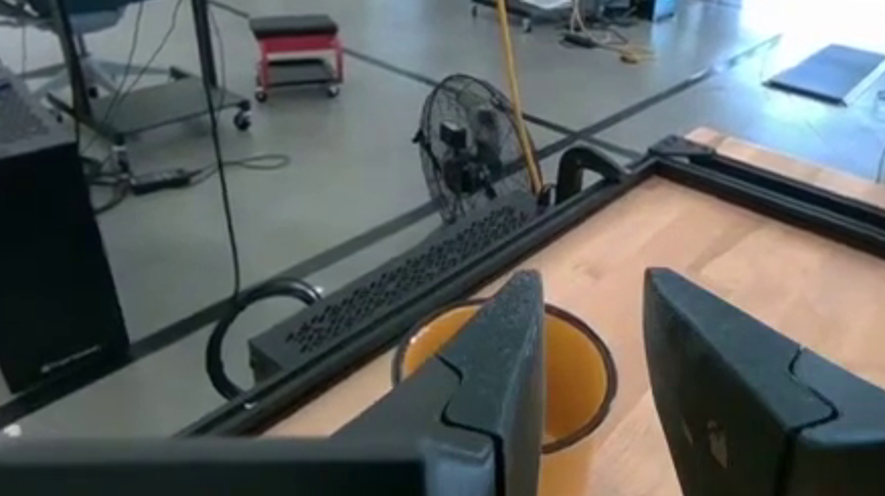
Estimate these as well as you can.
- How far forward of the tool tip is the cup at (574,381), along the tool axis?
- 8.2 in
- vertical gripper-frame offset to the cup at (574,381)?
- Down: 7.0 in
